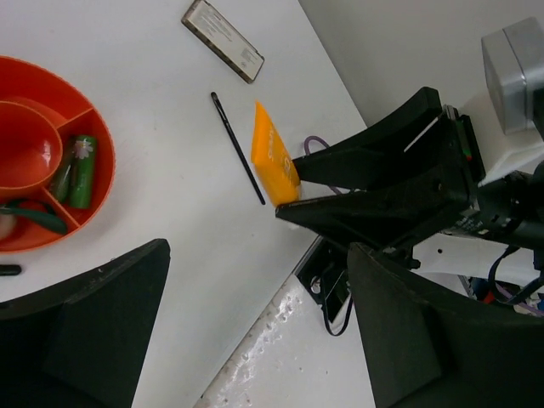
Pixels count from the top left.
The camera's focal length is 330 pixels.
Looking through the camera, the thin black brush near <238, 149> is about 48 centimeters away.
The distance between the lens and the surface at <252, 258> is 48 centimeters.
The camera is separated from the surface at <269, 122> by 20 centimeters.
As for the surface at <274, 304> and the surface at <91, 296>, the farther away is the surface at <274, 304>.
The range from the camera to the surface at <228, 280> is 45 centimeters.
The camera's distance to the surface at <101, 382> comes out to 9 centimeters.
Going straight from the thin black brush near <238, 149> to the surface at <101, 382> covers 41 centimeters.
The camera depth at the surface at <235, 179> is 48 centimeters.
